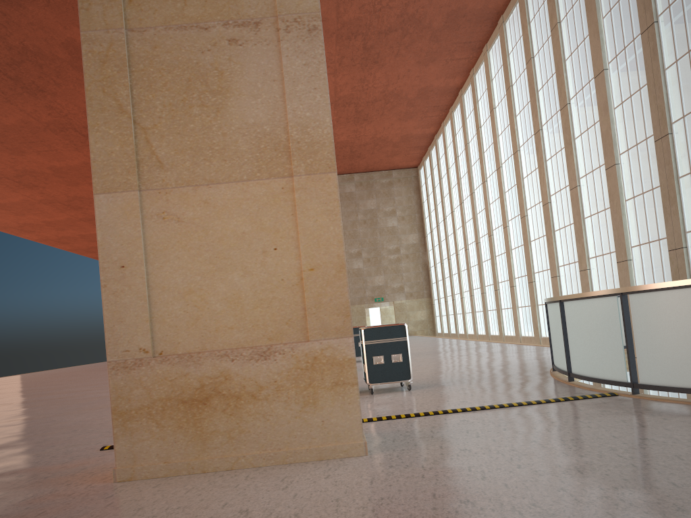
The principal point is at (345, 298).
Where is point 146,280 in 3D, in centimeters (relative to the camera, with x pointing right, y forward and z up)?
(-246, 736, 21)

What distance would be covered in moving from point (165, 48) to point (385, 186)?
5563 centimetres

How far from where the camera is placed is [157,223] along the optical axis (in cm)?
740

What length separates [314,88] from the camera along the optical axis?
24.7 feet

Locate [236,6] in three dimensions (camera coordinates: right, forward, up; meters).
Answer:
(-1.38, 7.57, 3.70)

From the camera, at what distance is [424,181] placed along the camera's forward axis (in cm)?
6011

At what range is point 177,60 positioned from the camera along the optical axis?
7519mm

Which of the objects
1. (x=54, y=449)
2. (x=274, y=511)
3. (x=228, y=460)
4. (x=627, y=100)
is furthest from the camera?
(x=627, y=100)

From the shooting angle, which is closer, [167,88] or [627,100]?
[167,88]

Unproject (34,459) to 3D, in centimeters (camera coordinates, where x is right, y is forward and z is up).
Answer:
(-490, 939, -254)

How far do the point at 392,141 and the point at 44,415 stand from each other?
41887mm

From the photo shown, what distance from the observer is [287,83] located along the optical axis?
751cm

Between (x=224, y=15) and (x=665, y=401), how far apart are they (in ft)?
27.0

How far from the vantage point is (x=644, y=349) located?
30.8ft

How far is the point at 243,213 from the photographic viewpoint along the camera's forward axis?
24.4 ft

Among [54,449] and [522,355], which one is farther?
[522,355]

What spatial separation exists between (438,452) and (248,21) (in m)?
5.84

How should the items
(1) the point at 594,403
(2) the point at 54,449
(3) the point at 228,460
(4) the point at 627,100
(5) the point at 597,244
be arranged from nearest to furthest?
1. (3) the point at 228,460
2. (1) the point at 594,403
3. (2) the point at 54,449
4. (4) the point at 627,100
5. (5) the point at 597,244

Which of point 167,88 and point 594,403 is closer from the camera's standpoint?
point 167,88

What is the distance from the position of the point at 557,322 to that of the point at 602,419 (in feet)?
16.3

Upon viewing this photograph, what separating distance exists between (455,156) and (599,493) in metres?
42.6

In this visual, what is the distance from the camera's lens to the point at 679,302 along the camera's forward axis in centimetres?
866

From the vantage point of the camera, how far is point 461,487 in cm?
553
